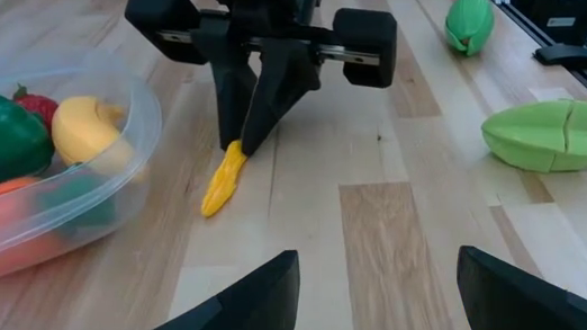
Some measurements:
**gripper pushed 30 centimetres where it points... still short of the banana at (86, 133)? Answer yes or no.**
No.

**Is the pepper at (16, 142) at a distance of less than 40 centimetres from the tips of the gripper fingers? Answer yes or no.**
Yes.

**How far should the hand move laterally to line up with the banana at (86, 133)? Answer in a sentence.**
The side offset from the fingertips to the banana at (86, 133) works out to 16.7 centimetres to the left.

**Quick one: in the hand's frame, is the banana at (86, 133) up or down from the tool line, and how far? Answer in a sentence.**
The end-effector-frame vertical offset from the gripper line to the banana at (86, 133) comes out to 1.9 centimetres up.

